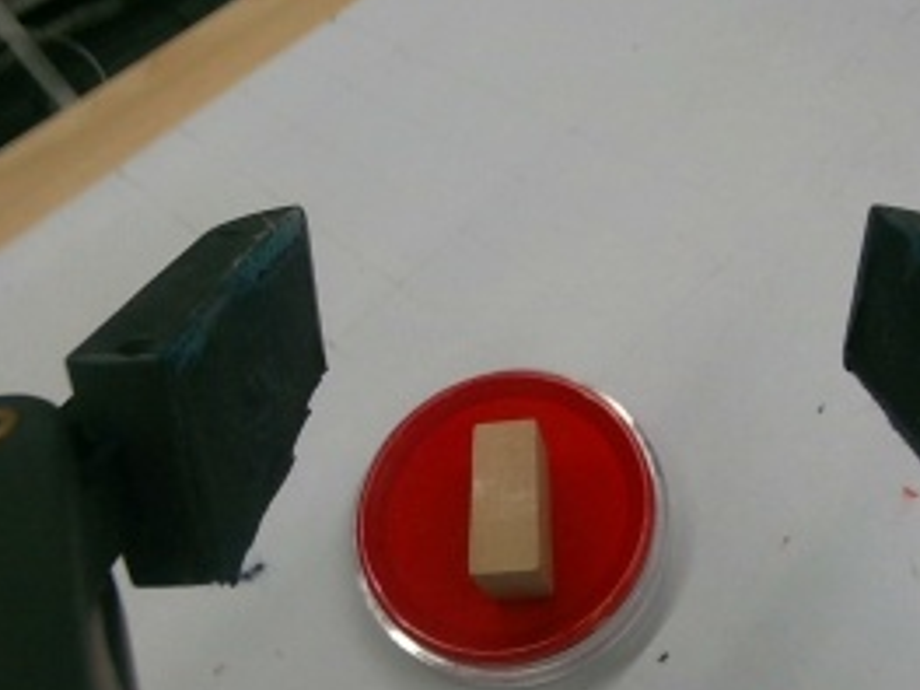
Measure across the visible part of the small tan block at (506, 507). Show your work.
Actual size ≈ 1.8 cm
Edges: (470, 507), (550, 507)
Apparent size = 550 - 470 = 80 px
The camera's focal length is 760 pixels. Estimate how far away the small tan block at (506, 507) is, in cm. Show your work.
Distance = focal length × actual size / apparent size = 760 × 1.8 / 80 = 17.1 cm
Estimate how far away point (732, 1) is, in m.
0.318
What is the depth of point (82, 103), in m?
0.385
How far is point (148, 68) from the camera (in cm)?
39.0
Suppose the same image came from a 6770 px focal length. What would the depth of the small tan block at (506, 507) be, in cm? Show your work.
Distance = focal length × actual size / apparent size = 6770 × 1.8 / 80 = 152.3 cm
